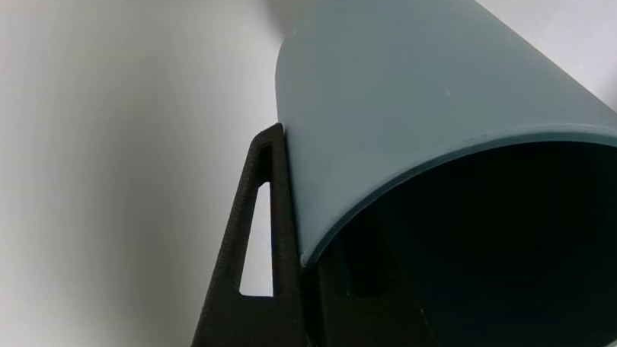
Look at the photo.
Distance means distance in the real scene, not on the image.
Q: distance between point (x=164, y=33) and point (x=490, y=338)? approximately 172 millimetres
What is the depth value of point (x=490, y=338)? approximately 121 millimetres
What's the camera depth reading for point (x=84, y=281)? approximately 262 millimetres
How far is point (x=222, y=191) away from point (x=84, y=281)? approximately 96 millimetres
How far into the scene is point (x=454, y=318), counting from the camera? approximately 127 millimetres
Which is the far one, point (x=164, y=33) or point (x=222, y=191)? point (x=222, y=191)
